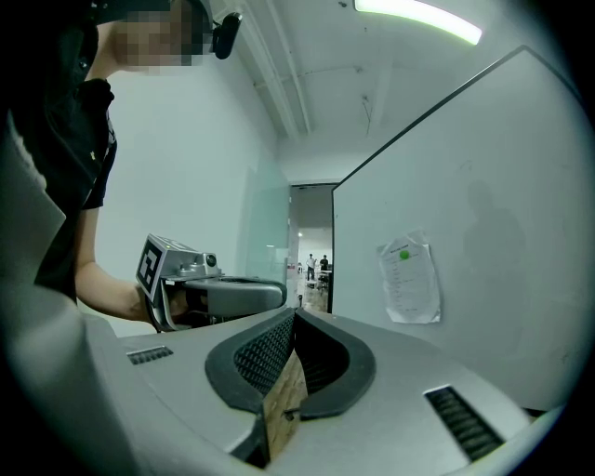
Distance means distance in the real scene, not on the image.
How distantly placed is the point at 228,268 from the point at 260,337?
1.23 metres

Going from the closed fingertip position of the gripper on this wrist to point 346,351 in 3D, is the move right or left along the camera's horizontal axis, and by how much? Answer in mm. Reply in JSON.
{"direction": "right", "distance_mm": 29}

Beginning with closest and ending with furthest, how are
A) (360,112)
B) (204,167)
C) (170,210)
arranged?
(170,210) → (204,167) → (360,112)

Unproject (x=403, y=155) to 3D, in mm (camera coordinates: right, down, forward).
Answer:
(400, -305, 412)

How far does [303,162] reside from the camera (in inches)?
80.91

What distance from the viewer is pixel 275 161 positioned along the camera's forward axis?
2112mm

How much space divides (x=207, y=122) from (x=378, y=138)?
2445 millimetres

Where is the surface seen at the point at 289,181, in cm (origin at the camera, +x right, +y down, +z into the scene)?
(-12.4, -82.4, 202.4)

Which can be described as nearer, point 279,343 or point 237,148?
point 279,343

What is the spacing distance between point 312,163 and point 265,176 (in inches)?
36.75

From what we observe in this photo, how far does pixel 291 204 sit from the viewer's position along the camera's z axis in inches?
81.28

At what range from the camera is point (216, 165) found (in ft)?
3.31

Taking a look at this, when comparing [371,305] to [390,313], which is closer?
[390,313]

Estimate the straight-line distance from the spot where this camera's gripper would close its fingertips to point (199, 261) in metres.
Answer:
0.14

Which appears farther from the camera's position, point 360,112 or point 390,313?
point 360,112

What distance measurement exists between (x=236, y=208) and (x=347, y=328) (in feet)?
4.48

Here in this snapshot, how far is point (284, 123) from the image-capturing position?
1883mm

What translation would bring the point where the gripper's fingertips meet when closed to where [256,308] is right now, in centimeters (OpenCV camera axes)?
(-2.9, 0.8, 0.3)

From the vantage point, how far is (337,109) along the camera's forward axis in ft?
5.76

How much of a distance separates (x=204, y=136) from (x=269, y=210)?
37.51 inches

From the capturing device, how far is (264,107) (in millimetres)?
1702

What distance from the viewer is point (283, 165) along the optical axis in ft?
6.91

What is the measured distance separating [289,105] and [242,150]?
1234 millimetres

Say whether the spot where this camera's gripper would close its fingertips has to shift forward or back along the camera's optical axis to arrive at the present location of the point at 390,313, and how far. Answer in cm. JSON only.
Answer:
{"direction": "forward", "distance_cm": 30.3}

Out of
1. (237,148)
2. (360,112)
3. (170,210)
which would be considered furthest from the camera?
(360,112)

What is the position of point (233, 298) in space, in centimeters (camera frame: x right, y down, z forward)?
(-5.5, 5.3, 10.8)

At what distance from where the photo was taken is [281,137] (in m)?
2.26
